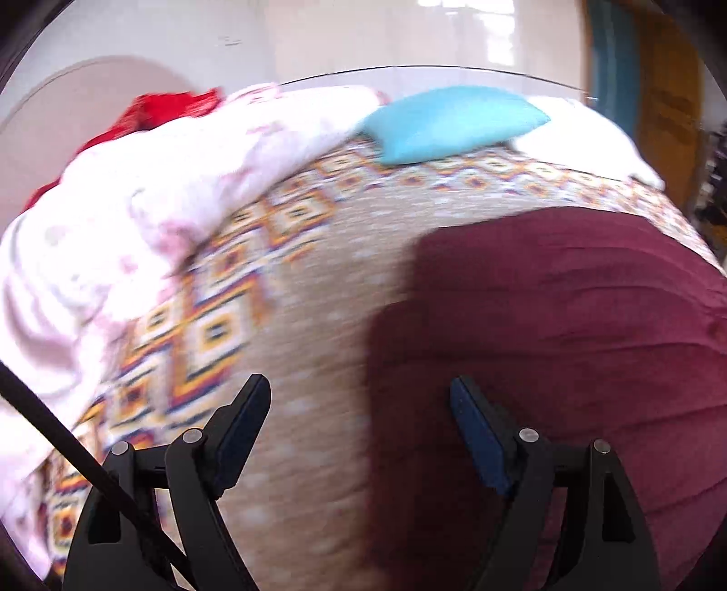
Need depth of pixel column 249, row 89 from the camera. Measure in centimetres. No need to be exact. Just the number. Answer: 72
hey which is further back, pixel column 238, row 285 or pixel column 527, row 118 Answer: pixel column 527, row 118
Which is farther out, pixel column 216, row 396 or pixel column 423, row 141? Answer: pixel column 423, row 141
Which of the two, pixel column 214, row 394 or pixel column 305, row 311, is further from the camera? Answer: pixel column 305, row 311
Distance from pixel column 249, row 89 to pixel column 305, row 311, in centimetres? No need to be exact. Just the number. Answer: 94
